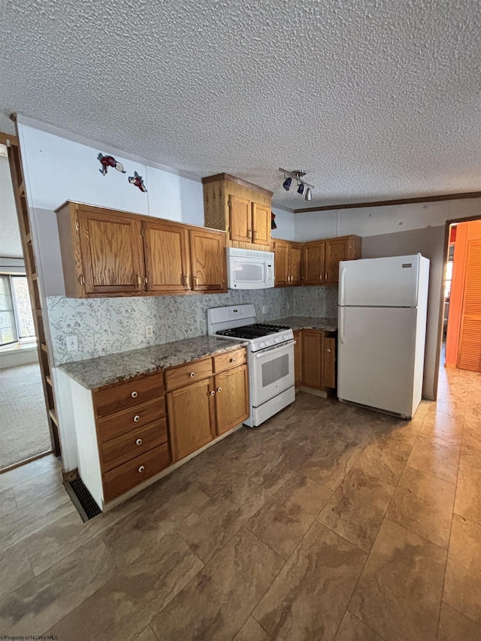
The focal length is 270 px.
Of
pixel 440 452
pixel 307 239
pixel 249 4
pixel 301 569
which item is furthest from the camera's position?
pixel 307 239

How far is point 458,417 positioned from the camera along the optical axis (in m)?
3.06

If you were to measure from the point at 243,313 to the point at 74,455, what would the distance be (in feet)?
7.60

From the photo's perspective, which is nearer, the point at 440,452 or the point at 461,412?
the point at 440,452

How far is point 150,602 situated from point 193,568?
25 centimetres

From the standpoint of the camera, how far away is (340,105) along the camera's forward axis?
1632 millimetres

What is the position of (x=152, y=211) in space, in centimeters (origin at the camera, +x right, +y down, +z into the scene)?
(-84, -103, 254)

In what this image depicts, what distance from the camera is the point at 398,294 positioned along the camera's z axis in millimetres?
2867

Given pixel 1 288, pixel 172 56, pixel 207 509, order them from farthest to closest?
pixel 1 288, pixel 207 509, pixel 172 56

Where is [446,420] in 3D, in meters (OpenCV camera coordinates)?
(2.30, 1.12, 3.00)

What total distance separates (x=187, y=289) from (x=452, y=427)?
3.13m

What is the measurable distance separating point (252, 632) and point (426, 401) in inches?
131

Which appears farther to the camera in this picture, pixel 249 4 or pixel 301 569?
pixel 301 569

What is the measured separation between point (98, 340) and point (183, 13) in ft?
6.80

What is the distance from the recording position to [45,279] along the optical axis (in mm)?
2016

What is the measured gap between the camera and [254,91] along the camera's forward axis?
4.94ft

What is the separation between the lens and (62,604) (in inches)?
53.1

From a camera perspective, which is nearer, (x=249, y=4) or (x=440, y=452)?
(x=249, y=4)

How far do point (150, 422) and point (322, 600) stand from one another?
1438mm

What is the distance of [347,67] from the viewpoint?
1.32 m

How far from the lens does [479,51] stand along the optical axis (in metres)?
1.21

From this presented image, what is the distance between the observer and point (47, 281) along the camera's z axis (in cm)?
202

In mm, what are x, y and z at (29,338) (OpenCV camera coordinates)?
(-4794, 410, 6094)
